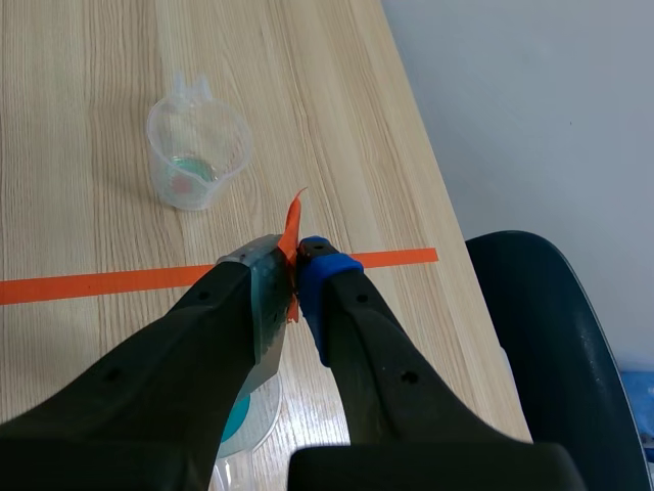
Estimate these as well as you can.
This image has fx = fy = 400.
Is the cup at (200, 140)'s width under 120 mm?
Yes
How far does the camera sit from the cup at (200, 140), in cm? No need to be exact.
46
